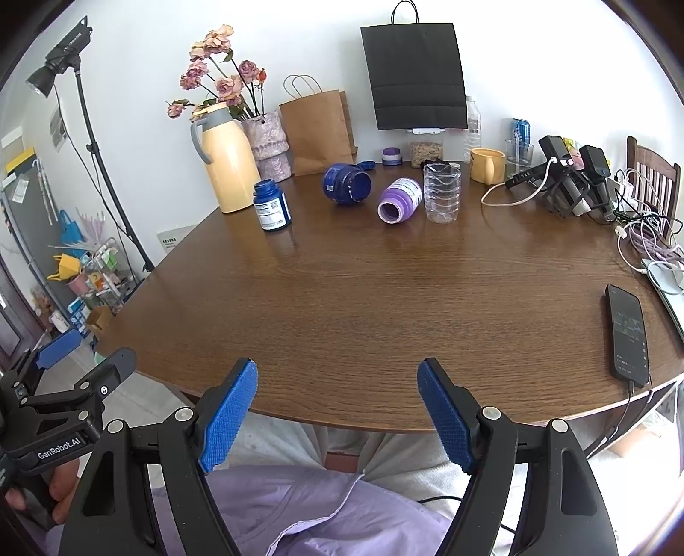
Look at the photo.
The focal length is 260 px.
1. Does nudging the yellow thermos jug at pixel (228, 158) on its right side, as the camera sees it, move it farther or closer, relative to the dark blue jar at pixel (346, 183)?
farther
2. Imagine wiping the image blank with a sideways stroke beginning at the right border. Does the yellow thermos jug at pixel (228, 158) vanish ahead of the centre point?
no
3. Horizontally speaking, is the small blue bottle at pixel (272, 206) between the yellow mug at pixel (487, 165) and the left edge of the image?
yes
